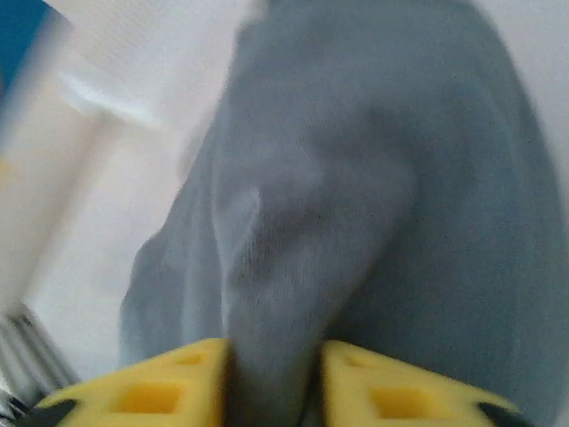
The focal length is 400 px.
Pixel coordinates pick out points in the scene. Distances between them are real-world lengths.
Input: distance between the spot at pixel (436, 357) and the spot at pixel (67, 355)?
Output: 50.8 centimetres
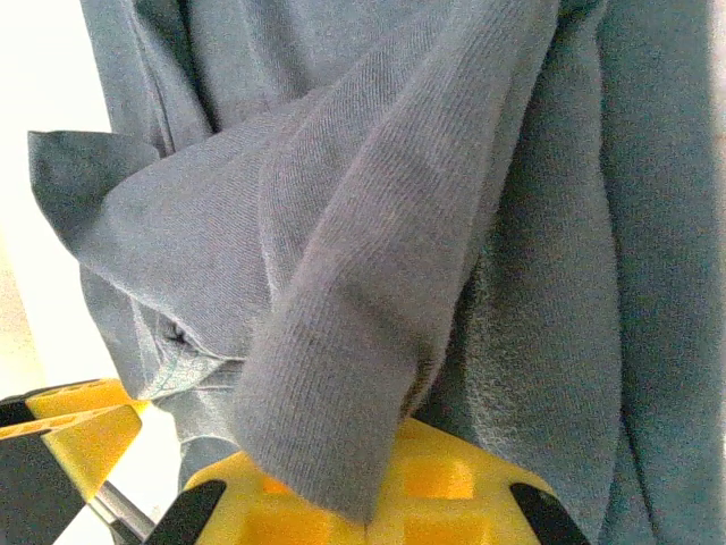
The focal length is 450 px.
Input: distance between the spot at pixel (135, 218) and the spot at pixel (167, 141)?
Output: 5.3 centimetres
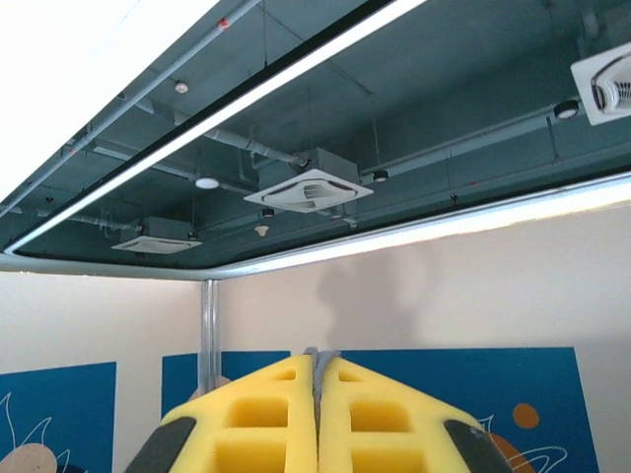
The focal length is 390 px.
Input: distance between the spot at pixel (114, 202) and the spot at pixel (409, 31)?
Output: 405.3 centimetres
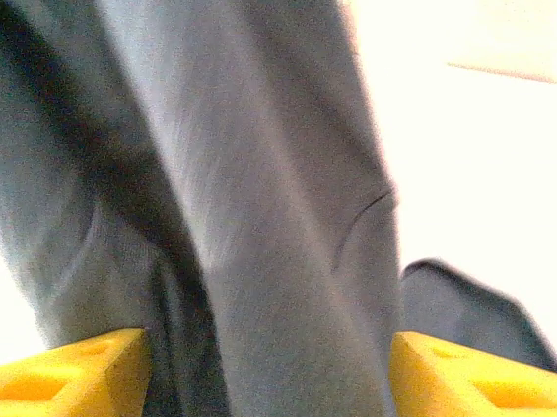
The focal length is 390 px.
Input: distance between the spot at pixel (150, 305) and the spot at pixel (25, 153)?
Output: 4.3 centimetres
